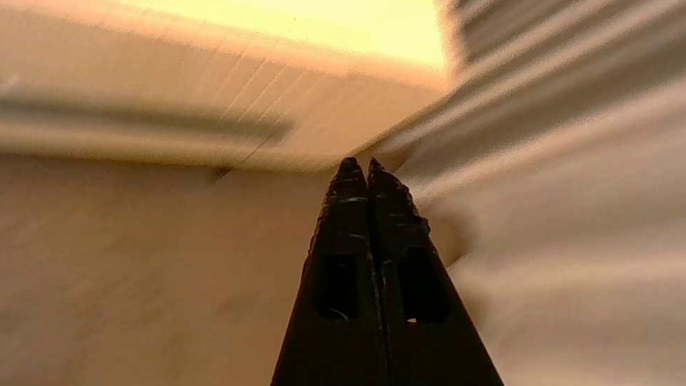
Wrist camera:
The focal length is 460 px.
[request] The spot at (234, 301): more than 32 cm from the lens or not?
[reply] Yes.
[request] Say the depth of the spot at (166, 352). I need it in centimeters. Tell me briefly.
[reply] About 64.1 cm from the camera.
[request] Please give distance of the spot at (91, 322) from the spot at (75, 93). I need it in centimeters. Answer in a sentence.
[reply] The distance is about 35.2 cm.
[request] i need the depth for the spot at (91, 322)
I need it in centimeters. Tell me briefly.
[reply] About 60.4 cm from the camera.
[request] Which is nearer to the camera, would you say: the spot at (166, 311) or the spot at (258, 180)? Tell me briefly.
[reply] Should be the spot at (166, 311).
[request] Can you tell how far the spot at (75, 93) is from the camera (centimeters)? Tell me briefly.
[reply] 40.4 cm from the camera.
[request] Compute the depth of the spot at (41, 357) in camera coordinates. I need it in centimeters. Tell me briefly.
[reply] Around 56.3 cm.
[request] Roughly how far is the spot at (166, 311) from the spot at (41, 357) in the actual scene (centimeters)? Tell me briefly.
[reply] 16.5 cm or so.
